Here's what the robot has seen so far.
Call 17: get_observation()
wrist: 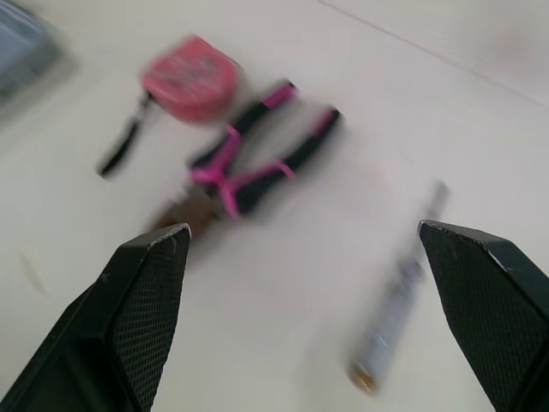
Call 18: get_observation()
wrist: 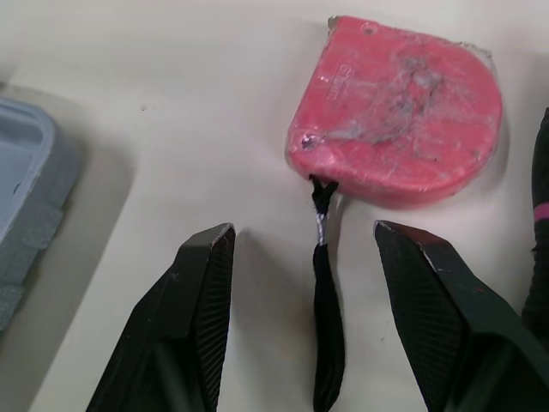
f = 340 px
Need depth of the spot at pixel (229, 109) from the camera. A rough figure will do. about 12 cm
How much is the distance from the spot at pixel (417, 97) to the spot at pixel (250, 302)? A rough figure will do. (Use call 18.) about 8 cm
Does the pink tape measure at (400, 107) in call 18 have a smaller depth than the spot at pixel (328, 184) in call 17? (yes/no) yes
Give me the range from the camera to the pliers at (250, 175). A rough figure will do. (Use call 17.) about 19 cm
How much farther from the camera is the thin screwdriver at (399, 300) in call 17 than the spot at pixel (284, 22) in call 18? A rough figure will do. 4 cm
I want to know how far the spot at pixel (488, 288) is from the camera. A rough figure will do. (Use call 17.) about 7 cm
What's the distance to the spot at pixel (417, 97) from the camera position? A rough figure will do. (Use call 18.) about 10 cm
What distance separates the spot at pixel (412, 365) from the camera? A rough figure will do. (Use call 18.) about 8 cm
